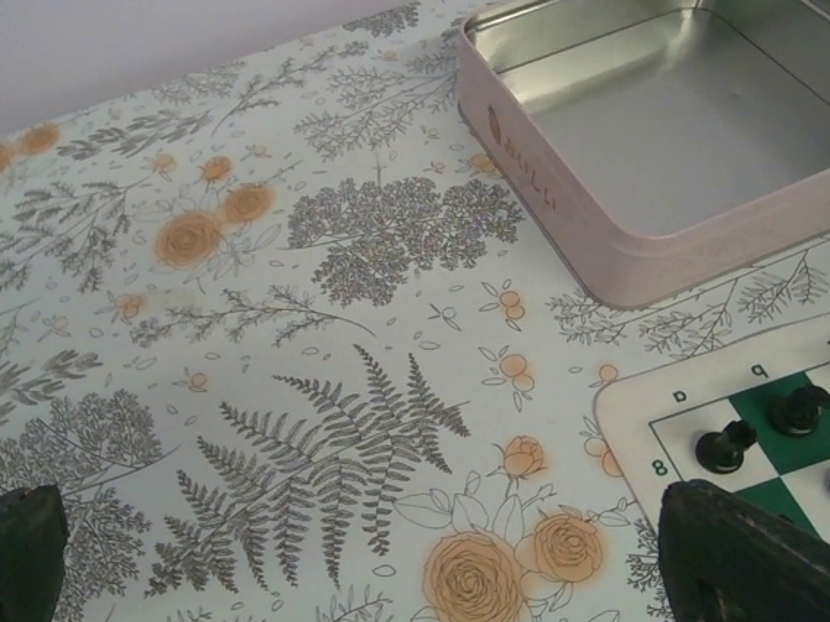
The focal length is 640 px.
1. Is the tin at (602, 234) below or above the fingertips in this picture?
above
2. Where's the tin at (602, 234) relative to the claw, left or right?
right
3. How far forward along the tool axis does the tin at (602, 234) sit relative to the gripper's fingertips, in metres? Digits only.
0.195
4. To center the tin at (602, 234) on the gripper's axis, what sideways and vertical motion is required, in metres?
0.109 right / 0.025 down
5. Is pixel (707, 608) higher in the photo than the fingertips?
no
